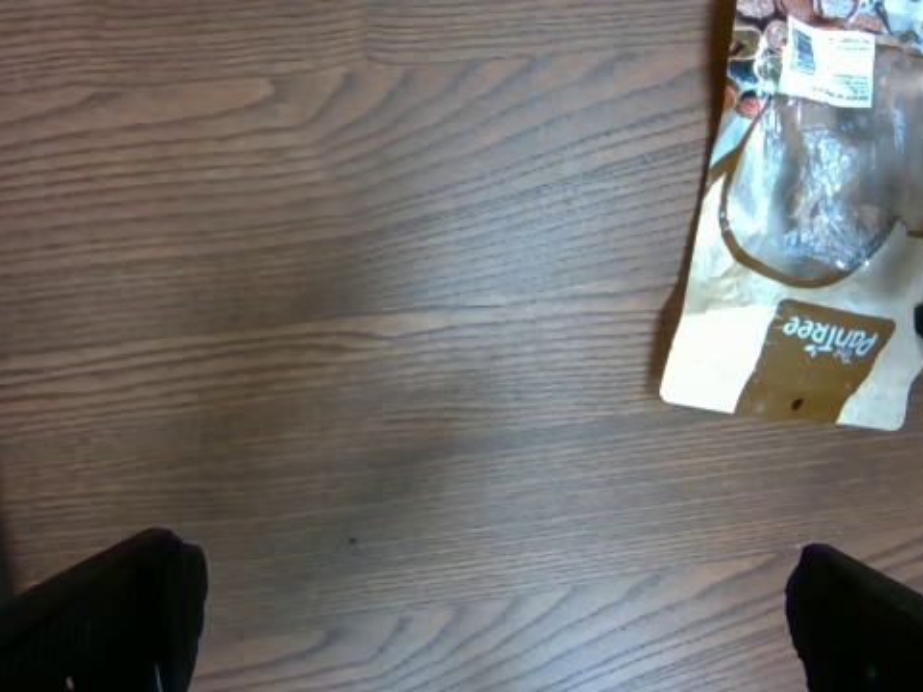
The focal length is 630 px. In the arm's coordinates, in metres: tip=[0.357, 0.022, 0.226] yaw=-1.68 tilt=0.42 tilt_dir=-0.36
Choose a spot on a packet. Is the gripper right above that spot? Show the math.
Packet: at (864, 75)
Going straight down, the gripper lands at: (441, 388)
Offset right in the image ≈ 0.220 m
Offset up in the image ≈ 0.168 m
Image right, in the arm's axes = (cos(yaw), sin(yaw)) = (cos(-1.68), sin(-1.68)) = (-0.109, -0.994)
Image up, in the arm's axes = (-sin(yaw), cos(yaw)) = (0.994, -0.109)
Move = offset right × image right + offset up × image up = 0.220 × (-0.109, -0.994) + 0.168 × (0.994, -0.109) = (0.143, -0.237) m
Goal = tip + move = (0.357, 0.022) + (0.143, -0.237) = (0.500, -0.215) m
Distance to move = √(0.143² + (-0.237)²) = 0.277 m
Lined up (within 0.02 m)? 0.277 ≥ 0.02, so no
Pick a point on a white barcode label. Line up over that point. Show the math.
White barcode label: at (829, 56)
Going straight down, the gripper lands at: (441, 388)
Offset right in the image ≈ 0.203 m
Offset up in the image ≈ 0.179 m
Image right, in the arm's axes = (cos(yaw), sin(yaw)) = (cos(-1.68), sin(-1.68)) = (-0.109, -0.994)
Image up, in the arm's axes = (-sin(yaw), cos(yaw)) = (0.994, -0.109)
Move = offset right × image right + offset up × image up = 0.203 × (-0.109, -0.994) + 0.179 × (0.994, -0.109) = (0.156, -0.221) m
Goal = tip + move = (0.357, 0.022) + (0.156, -0.221) = (0.513, -0.199) m
Distance to move = √(0.156² + (-0.221)²) = 0.271 m
Lined up to begin with (within 0.02 m)? 0.271 ≥ 0.02, so no
